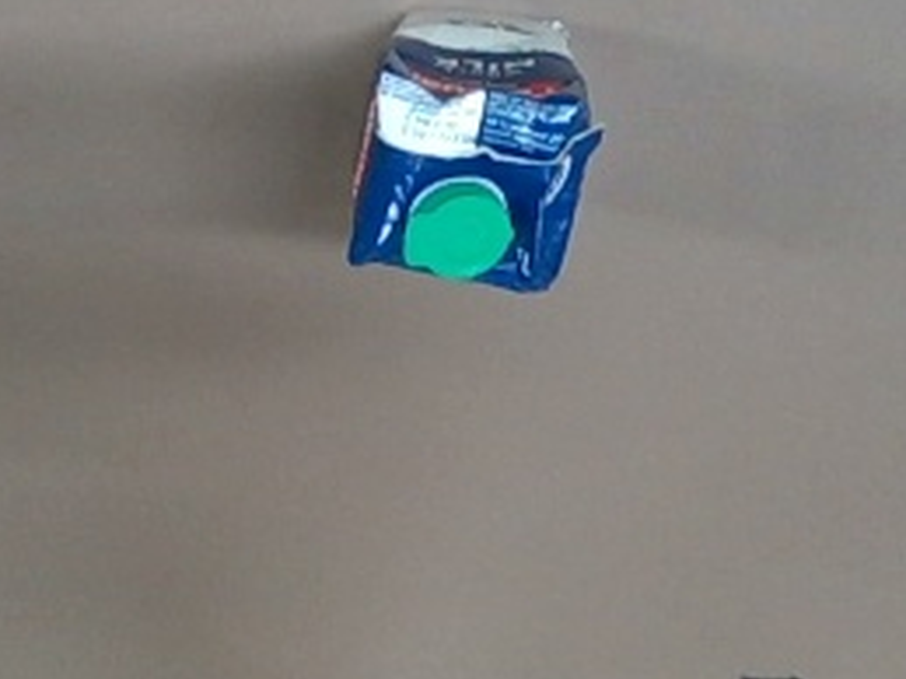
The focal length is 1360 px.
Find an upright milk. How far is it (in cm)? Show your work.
Position in the image: (473, 155)
Opposite edges: (367, 128), (587, 168)
Apparent span = √((587 − 367)² + (168 − 128)²) = 224 px
Real span ≈ 7.0 cm
Distance from the camera = focal length × real span ÷ apparent span = 1360 × 7.0 ÷ 224 = 42.5 cm
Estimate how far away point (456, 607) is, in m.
0.684
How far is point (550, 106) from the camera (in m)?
0.420
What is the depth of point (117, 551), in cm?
67.8
